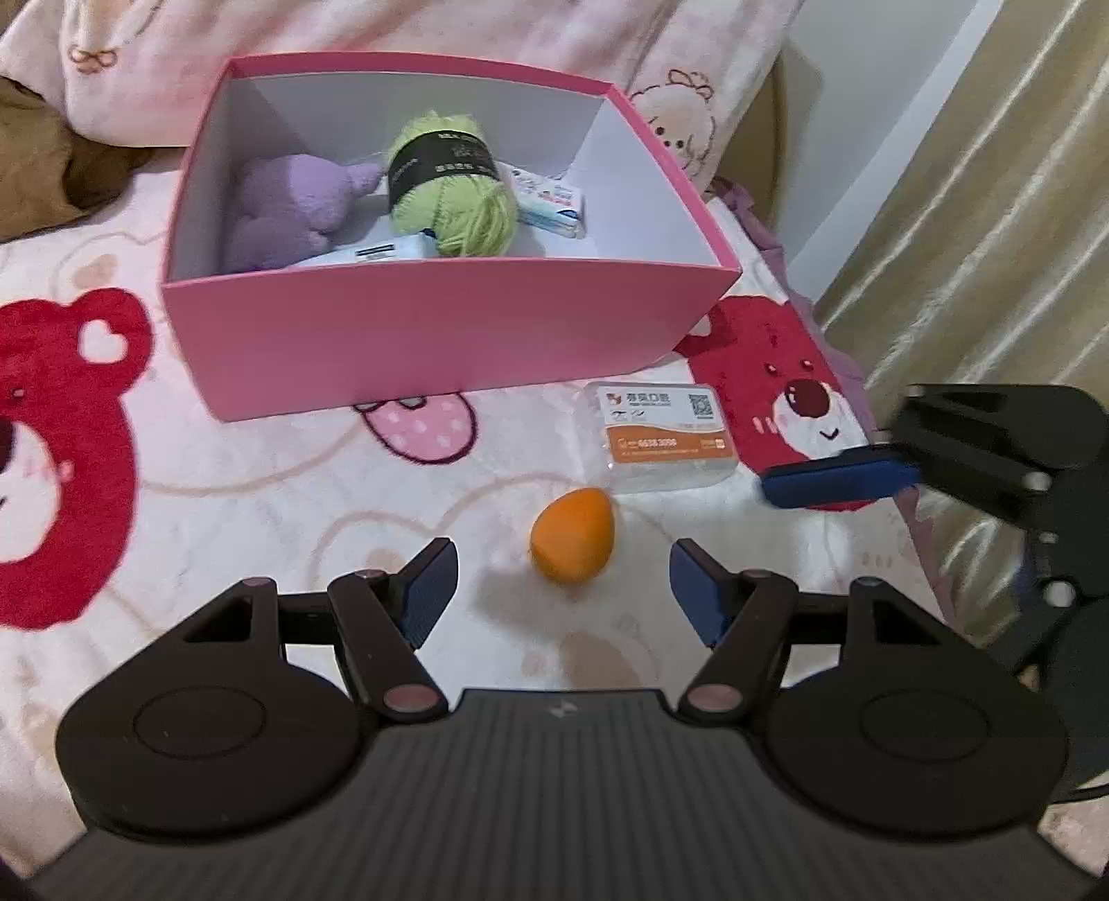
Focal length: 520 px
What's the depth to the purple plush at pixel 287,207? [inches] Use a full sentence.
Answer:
The purple plush at pixel 287,207 appears at a camera distance of 10.2 in.
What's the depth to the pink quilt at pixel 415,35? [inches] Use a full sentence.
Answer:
The pink quilt at pixel 415,35 appears at a camera distance of 11.1 in.
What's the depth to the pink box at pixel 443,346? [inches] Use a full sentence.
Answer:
The pink box at pixel 443,346 appears at a camera distance of 9.4 in.
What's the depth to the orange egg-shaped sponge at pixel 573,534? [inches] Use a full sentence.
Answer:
The orange egg-shaped sponge at pixel 573,534 appears at a camera distance of 9.2 in.
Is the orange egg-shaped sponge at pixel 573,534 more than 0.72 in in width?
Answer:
yes
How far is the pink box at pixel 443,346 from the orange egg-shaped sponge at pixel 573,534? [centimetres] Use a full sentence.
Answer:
The distance of the pink box at pixel 443,346 from the orange egg-shaped sponge at pixel 573,534 is about 10.6 cm.
